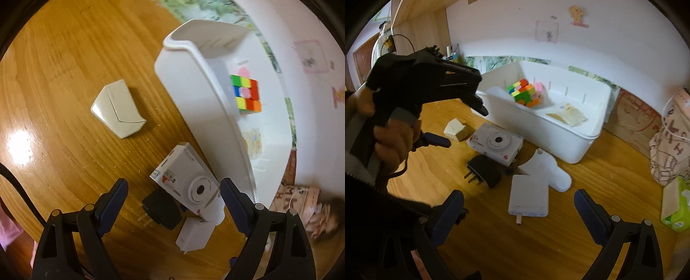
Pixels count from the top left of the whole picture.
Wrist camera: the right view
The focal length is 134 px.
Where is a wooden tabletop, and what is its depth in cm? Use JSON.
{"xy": [567, 233], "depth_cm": 16.2}
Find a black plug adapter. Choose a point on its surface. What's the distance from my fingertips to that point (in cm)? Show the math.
Where the fingertips would meet: pixel (520, 189), depth ≈ 12.9 cm
Black plug adapter: pixel (484, 172), depth ≈ 20.3 cm
Ahead = object depth - fingertip depth = 20.3 - 12.9 = 7.4 cm
Right of the fingertips ≈ -5.6 cm
Down from the fingertips ≈ -0.5 cm
Straight-line distance = √(ahead² + right² + down²) = √(7.4² + (-5.6)² + (-0.5)²) = 9.3 cm
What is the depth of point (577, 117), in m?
0.28
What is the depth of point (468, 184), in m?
0.21
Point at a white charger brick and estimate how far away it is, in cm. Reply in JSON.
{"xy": [529, 199], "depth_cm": 16.9}
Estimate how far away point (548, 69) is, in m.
0.34
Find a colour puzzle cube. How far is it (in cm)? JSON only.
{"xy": [523, 95], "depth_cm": 28.7}
